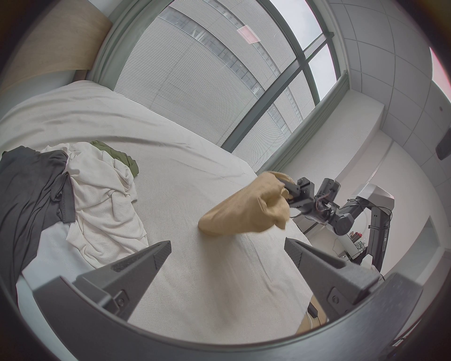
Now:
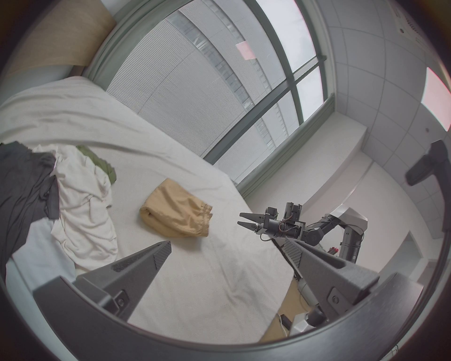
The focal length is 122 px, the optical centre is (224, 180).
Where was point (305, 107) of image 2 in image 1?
[320, 85]
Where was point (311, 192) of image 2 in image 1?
[332, 175]
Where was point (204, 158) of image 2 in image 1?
[221, 147]
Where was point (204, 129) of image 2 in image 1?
[219, 118]
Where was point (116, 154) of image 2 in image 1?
[135, 147]
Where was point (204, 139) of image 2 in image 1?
[219, 128]
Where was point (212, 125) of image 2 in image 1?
[226, 113]
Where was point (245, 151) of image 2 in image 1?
[261, 137]
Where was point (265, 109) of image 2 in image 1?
[277, 93]
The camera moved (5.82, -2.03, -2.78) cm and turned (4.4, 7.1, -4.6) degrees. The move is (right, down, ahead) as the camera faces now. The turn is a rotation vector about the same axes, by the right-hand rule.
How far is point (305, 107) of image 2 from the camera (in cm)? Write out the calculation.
Match in image 1: (320, 85)
Lens distortion: too large to triangulate
Estimated depth ≈ 168.1 cm
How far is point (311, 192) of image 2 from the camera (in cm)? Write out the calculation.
Match in image 1: (332, 175)
Lens distortion: too large to triangulate
Estimated depth ≈ 171.6 cm
